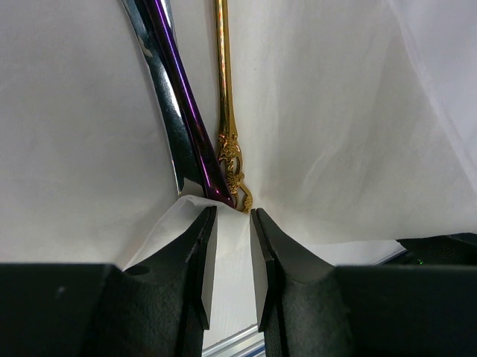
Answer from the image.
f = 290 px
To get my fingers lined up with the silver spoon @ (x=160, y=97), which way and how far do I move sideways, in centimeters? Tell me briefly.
2.6 centimetres to the left.
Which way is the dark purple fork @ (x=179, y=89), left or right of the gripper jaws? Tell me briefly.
My answer: left.
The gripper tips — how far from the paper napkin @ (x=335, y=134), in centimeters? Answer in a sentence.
It's 7.7 centimetres.
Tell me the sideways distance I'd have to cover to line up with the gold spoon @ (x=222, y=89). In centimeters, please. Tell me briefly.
0.3 centimetres to the left.
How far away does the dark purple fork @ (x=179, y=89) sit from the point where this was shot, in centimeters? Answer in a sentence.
That's 10.7 centimetres.
